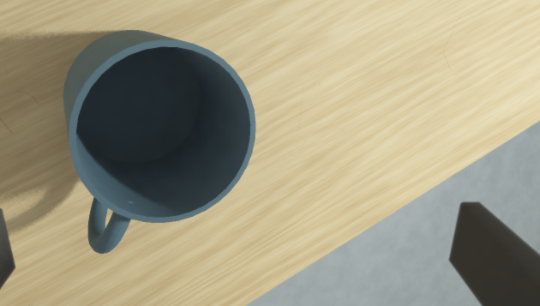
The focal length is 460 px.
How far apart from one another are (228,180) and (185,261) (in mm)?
135

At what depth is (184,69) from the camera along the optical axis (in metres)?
0.304

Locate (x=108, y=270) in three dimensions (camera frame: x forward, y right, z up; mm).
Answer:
(326, -115, -84)

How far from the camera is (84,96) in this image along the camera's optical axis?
0.197m

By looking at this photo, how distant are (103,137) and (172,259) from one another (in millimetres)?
108

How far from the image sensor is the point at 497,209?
5.530 ft

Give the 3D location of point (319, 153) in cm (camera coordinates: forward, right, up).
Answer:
(37.3, 3.9, 0.0)

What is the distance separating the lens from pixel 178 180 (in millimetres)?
272

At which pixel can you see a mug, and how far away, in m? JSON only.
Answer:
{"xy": [154, 130], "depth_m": 0.307}

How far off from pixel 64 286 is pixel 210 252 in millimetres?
106

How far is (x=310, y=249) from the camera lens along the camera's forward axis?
1.303 ft

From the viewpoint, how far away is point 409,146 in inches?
16.17

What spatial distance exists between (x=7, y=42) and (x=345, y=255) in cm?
130.3

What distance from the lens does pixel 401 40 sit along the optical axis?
1.232 feet

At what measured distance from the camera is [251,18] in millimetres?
318
